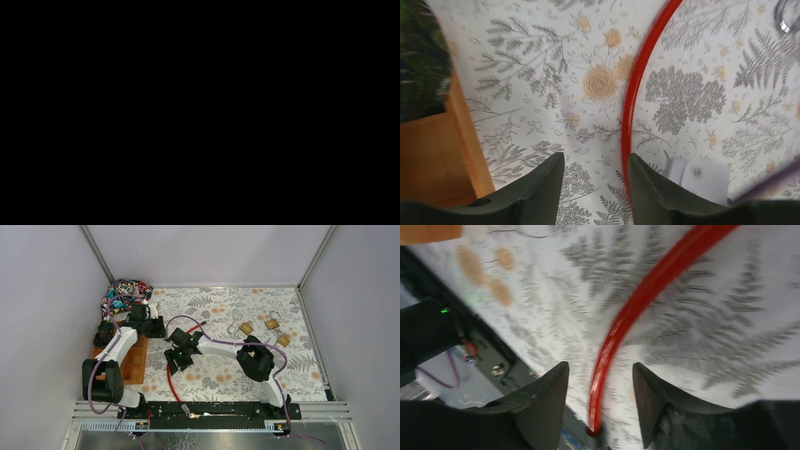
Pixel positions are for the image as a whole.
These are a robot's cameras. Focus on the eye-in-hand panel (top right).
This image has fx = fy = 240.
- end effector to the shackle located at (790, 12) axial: 27.9 cm
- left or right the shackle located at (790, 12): Right
